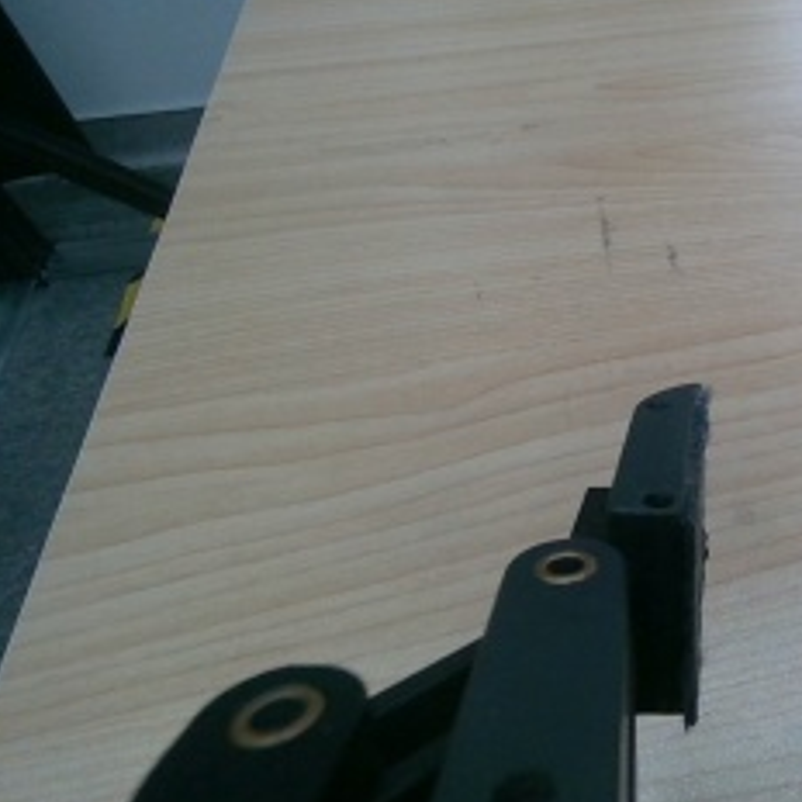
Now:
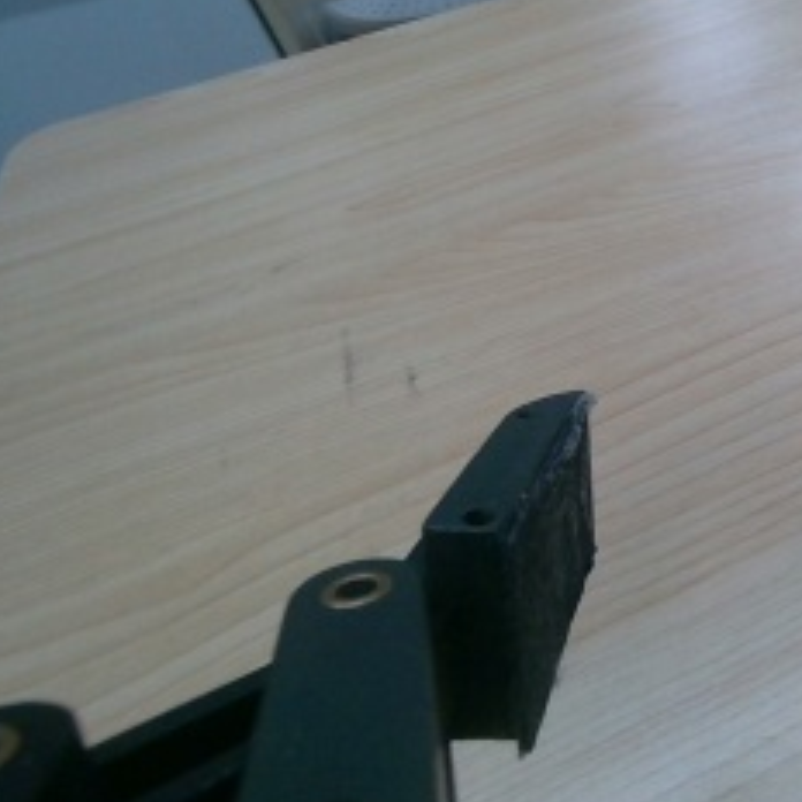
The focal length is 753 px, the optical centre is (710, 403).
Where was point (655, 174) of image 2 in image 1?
out of view
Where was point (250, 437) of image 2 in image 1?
[505, 277]
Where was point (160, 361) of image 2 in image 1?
[410, 188]
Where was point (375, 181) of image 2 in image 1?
[624, 66]
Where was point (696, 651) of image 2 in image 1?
out of view
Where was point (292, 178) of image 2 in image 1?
[539, 47]
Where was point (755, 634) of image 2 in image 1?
out of view
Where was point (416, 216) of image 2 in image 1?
[670, 106]
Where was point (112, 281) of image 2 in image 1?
[359, 107]
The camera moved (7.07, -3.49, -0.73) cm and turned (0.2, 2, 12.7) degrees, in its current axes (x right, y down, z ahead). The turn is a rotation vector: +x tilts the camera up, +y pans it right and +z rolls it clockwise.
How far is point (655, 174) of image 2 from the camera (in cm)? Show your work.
Same point in image 1: out of view, so can't triangulate
Depth by eye ≈ 32.0 cm
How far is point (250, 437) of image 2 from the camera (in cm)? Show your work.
Same point in image 1: (505, 277)
Lens distortion: small
With the camera's turn undone = (505, 277) rotated by (-0.2, -2, -12.7) degrees = (454, 330)
Shift in x = 454 - 250 = 204 px
Pixels from centre = 454 - 710 = -256 px
Depth = (focal length * move right - pixels from centre * move ahead) / shift = (753 * 7.07 - (-256) * (-0.73)) / 204 = (5323.71 - 186.88) / 204 = 5136.83 / 204 = 25.2 cm
